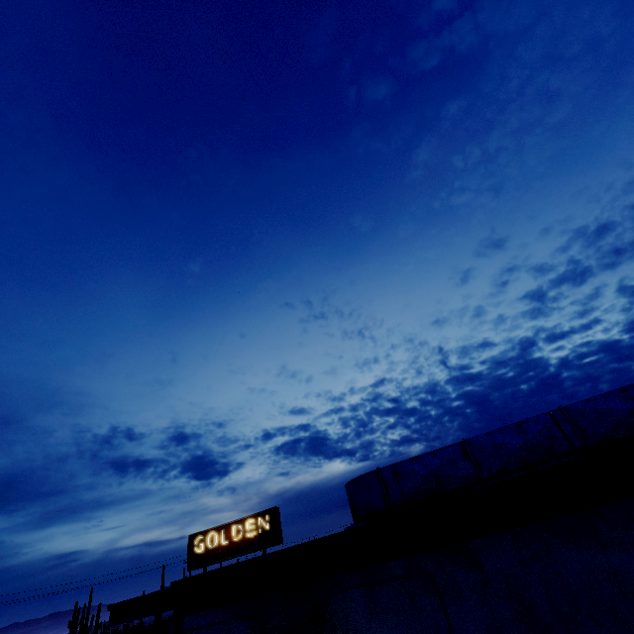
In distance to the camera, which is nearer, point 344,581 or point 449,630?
point 449,630

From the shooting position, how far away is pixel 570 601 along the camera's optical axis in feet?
6.27

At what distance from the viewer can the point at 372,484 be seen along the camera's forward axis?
359 centimetres

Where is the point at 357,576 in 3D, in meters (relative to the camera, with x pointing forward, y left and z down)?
(2.41, -0.30, 1.97)

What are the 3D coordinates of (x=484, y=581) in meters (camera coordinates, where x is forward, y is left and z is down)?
(2.11, -1.12, 1.76)

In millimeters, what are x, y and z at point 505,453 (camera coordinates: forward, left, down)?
(3221, -1917, 1384)

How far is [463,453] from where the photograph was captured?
3.37 metres

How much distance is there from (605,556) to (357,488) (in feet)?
7.41

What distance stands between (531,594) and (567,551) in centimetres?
35

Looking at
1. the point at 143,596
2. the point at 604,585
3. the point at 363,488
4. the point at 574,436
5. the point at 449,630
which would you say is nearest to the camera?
the point at 604,585

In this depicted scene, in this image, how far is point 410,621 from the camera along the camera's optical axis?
2.16 m

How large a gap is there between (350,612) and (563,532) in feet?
5.18

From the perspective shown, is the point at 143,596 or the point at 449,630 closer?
the point at 449,630

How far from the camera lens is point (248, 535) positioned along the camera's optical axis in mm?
15656

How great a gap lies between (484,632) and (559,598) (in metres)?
0.50

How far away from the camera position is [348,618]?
2.30m

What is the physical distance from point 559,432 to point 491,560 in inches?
64.5

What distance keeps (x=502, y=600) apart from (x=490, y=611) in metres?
0.10

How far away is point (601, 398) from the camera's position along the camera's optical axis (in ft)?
10.2

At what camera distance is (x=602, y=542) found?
77.8 inches

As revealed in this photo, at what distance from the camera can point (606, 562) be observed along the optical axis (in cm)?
193

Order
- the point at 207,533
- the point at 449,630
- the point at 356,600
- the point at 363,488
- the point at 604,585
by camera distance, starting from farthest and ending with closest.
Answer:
the point at 207,533 > the point at 363,488 > the point at 356,600 > the point at 449,630 > the point at 604,585

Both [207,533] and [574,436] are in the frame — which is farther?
[207,533]
